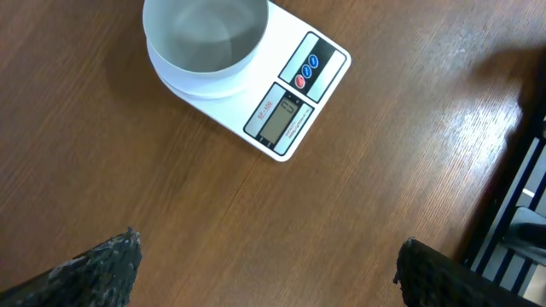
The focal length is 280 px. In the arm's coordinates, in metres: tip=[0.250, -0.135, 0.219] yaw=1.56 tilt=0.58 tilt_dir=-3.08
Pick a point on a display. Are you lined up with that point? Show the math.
Display: at (271, 131)
Where the gripper would land: (282, 207)
Gap right in the picture ≈ -0.012 m
Gap up in the picture ≈ 0.085 m
Picture right, in the arm's axes = (cos(yaw), sin(yaw)) = (cos(1.56), sin(1.56)) = (0.011, 1.000)
Picture up, in the arm's axes = (-sin(yaw), cos(yaw)) = (-1.000, 0.011)
Move = gap right × picture right + gap up × picture up = -0.012 × (0.011, 1.000) + 0.085 × (-1.000, 0.011) = (-0.085, -0.011) m
New position = tip + move = (0.250, -0.135) + (-0.085, -0.011) = (0.165, -0.146) m
Distance to move = √((-0.085)² + (-0.011)²) = 0.086 m
Lined up (within 0.02 m)? 0.086 ≥ 0.02, so no
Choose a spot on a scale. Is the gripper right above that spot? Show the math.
Scale: at (283, 86)
Where the gripper would land: (282, 207)
Gap right in the picture ≈ 0.002 m
Gap up in the picture ≈ 0.137 m
Picture right, in the arm's axes = (cos(yaw), sin(yaw)) = (cos(1.56), sin(1.56)) = (0.011, 1.000)
Picture up, in the arm's axes = (-sin(yaw), cos(yaw)) = (-1.000, 0.011)
Move = gap right × picture right + gap up × picture up = 0.002 × (0.011, 1.000) + 0.137 × (-1.000, 0.011) = (-0.137, 0.004) m
New position = tip + move = (0.250, -0.135) + (-0.137, 0.004) = (0.113, -0.131) m
Distance to move = √((-0.137)² + 0.004²) = 0.137 m
Lined up (within 0.02 m)? 0.137 ≥ 0.02, so no
